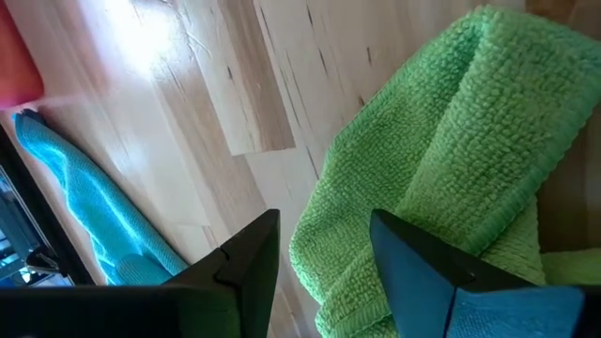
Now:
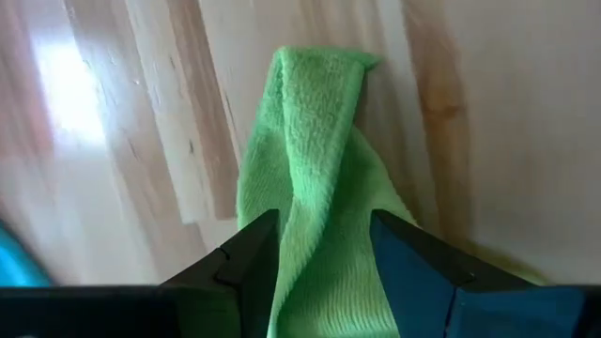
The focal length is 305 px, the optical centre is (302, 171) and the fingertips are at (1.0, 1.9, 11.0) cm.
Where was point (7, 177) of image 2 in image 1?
[80, 113]
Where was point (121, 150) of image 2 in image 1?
[164, 80]
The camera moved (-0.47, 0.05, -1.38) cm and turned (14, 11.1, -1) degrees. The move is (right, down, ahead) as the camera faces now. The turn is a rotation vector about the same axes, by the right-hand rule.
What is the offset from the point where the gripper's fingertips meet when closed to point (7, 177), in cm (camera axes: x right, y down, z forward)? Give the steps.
Match in image 1: (80, 113)
Lens distortion: small
With the camera's turn undone = (80, 113) rotated by (-14, -11.1, 1) degrees = (-20, 180)
Parallax in x = -20 - 7 = -27 px
Pixels from centre = -20 - 302 = -322 px
Depth = (focal length * move right - pixels from centre * move ahead) / parallax = (305 * (-0.47) - (-322) * (-1.38)) / (-27) = (-143.35 - 444.36) / (-27) = -587.71 / (-27) = 21.8 cm
Right of the camera ~ -21.4 cm
Down from the camera ~ 0.5 cm
Offset = (right, down, depth) - fingertips = (-21.4, 0.5, 21.8) - (1.0, 1.9, 11.0) = (-22.4, -1.4, 10.8) cm
Would the fingertips close on that exact spot? no
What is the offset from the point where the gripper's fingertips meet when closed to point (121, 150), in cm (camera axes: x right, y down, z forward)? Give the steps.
Match in image 1: (164, 80)
Lens distortion: small
With the camera's turn undone = (164, 80) rotated by (-14, -11.1, 1) degrees = (95, 149)
Parallax in x = 95 - 121 = -26 px
Pixels from centre = 95 - 302 = -207 px
Depth = (focal length * move right - pixels from centre * move ahead) / parallax = (305 * (-0.47) - (-207) * (-1.38)) / (-26) = (-143.35 - 285.66) / (-26) = -429.01 / (-26) = 16.5 cm
Right of the camera = (x - centre x) * depth / focal length = (121 - 302) * 16.5 / 305 = -9.8 cm
Down from the camera = (y - centre y) * depth / focal length = (150 - 171) * 16.5 / 305 = -1.1 cm
Offset = (right, down, depth) - fingertips = (-9.8, -1.1, 16.5) - (1.0, 1.9, 11.0) = (-10.8, -3.0, 5.5) cm
Would the fingertips close on that exact spot? no
